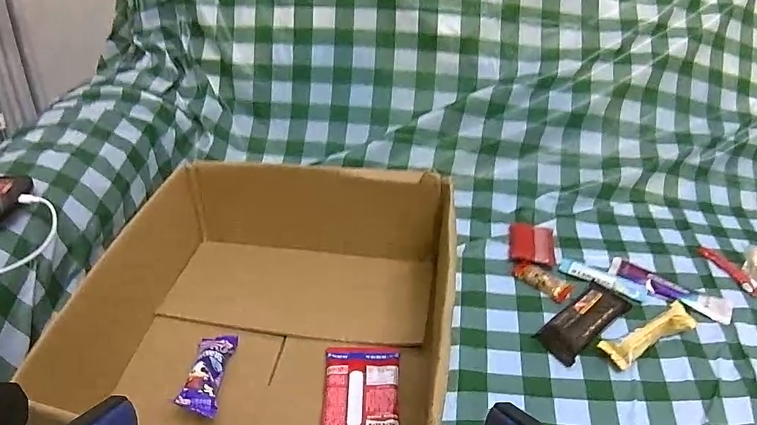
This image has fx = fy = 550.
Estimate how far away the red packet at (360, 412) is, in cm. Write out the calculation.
Actual size ≈ 5.7 cm
Edges: (322, 411), (397, 413)
Size in pixels = √((397 − 322)² + (413 − 411)²) = 75 px
Distance from the camera = focal length × actual size ÷ size in pixels = 550 × 5.7 ÷ 75 = 41.8 cm
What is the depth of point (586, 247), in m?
0.591
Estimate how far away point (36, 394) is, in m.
0.342
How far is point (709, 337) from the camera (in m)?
0.454
